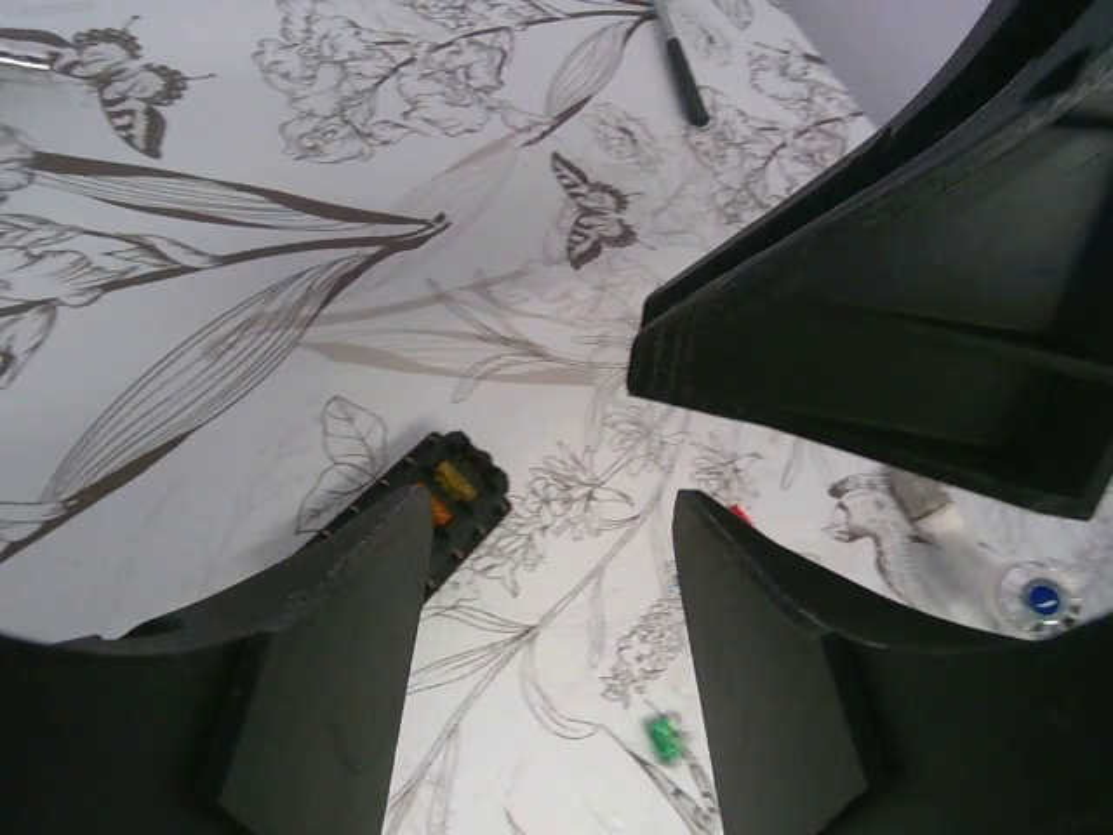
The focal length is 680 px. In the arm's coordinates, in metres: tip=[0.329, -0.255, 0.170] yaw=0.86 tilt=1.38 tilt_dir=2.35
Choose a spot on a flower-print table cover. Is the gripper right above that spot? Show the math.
Flower-print table cover: at (315, 233)
Where the gripper would land: (395, 632)
Error right in the picture ≈ -0.064 m
Error up in the picture ≈ 0.192 m
Picture right, in the arm's axes = (cos(yaw), sin(yaw)) = (cos(0.86), sin(0.86)) = (0.652, 0.758)
Picture up, in the arm's axes = (-sin(yaw), cos(yaw)) = (-0.758, 0.652)
Move = error right × picture right + error up × picture up = -0.064 × (0.652, 0.758) + 0.192 × (-0.758, 0.652) = (-0.187, 0.077) m
Target = tip + move = (0.329, -0.255) + (-0.187, 0.077) = (0.142, -0.178) m
Distance to move = √((-0.187)² + 0.077²) = 0.202 m
Lined up (within 0.02 m)? 0.202 ≥ 0.02, so no
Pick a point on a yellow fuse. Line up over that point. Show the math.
Yellow fuse: at (449, 477)
Where the gripper would land: (395, 632)
Error right in the picture ≈ 0.009 m
Error up in the picture ≈ 0.057 m
Picture right, in the arm's axes = (cos(yaw), sin(yaw)) = (cos(0.86), sin(0.86)) = (0.652, 0.758)
Picture up, in the arm's axes = (-sin(yaw), cos(yaw)) = (-0.758, 0.652)
Move = error right × picture right + error up × picture up = 0.009 × (0.652, 0.758) + 0.057 × (-0.758, 0.652) = (-0.037, 0.044) m
Target = tip + move = (0.329, -0.255) + (-0.037, 0.044) = (0.292, -0.211) m
Distance to move = √((-0.037)² + 0.044²) = 0.057 m
Lined up to begin with (within 0.02 m)? 0.057 ≥ 0.02, so no
